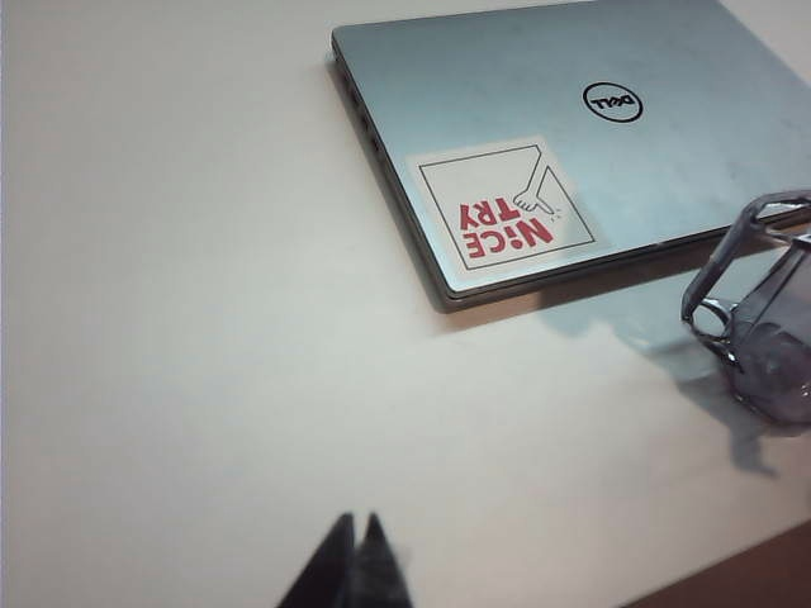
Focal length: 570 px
<question>If one person said the cup is left of the laptop and another said the laptop is left of the cup, which claim would be right, the second claim or the first claim?
[a] the second claim
[b] the first claim</question>
<answer>[a] the second claim</answer>
<question>If the laptop were reflected across the gripper in the camera view, which side of the gripper would it end up on, right or left?
[a] right
[b] left</question>
<answer>[b] left</answer>
<question>When packing items in order from the camera's right side to its left side, would the gripper be packed after the cup?
[a] yes
[b] no</question>
<answer>[a] yes</answer>
